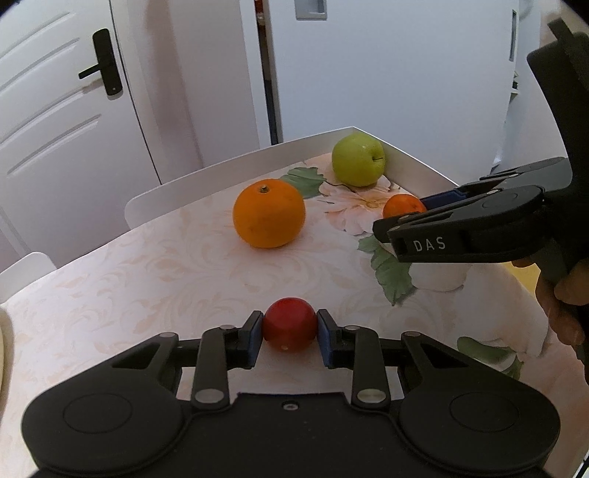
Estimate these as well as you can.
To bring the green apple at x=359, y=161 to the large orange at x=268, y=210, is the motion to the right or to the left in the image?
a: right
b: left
b
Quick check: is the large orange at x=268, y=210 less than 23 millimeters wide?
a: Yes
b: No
b
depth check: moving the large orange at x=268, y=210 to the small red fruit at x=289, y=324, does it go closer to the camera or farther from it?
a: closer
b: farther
a
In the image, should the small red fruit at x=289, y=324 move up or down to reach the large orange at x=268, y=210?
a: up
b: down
a
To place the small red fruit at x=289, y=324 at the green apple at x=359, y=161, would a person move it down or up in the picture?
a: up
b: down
a
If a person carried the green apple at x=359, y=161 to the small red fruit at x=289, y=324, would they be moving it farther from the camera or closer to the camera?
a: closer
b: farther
a
